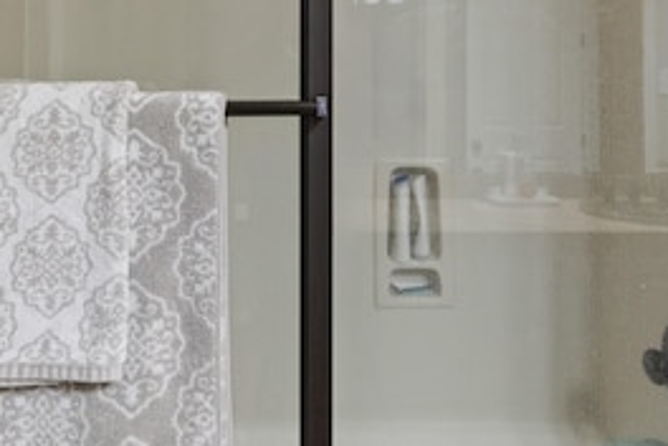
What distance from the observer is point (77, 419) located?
30.4 inches

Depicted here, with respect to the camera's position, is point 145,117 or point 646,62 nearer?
point 145,117

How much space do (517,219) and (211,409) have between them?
0.75m

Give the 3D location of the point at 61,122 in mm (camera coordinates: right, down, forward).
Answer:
(-299, -112, 722)

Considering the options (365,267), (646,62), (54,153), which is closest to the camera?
(54,153)

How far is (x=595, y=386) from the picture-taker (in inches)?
51.8

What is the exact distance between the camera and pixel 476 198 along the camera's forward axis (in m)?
1.32

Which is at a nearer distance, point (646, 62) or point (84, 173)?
point (84, 173)

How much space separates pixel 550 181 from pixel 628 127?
0.17m

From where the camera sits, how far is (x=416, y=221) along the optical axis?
1342 mm

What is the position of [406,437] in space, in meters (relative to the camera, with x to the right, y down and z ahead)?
(0.13, 0.40, 1.41)

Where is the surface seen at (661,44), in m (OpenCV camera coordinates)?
(0.53, -0.30, 1.10)

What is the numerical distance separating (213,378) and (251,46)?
708 mm

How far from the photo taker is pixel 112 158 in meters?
0.73

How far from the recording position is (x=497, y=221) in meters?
1.32

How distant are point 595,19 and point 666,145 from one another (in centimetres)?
25

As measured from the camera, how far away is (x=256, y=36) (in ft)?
4.13

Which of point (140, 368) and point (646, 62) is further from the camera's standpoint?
point (646, 62)

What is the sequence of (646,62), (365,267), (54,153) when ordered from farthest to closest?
(365,267), (646,62), (54,153)

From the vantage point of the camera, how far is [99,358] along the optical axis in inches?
29.0

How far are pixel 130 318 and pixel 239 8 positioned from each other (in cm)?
72

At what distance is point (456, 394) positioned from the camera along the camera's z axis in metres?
1.40

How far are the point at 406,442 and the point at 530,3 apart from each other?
2.84 feet
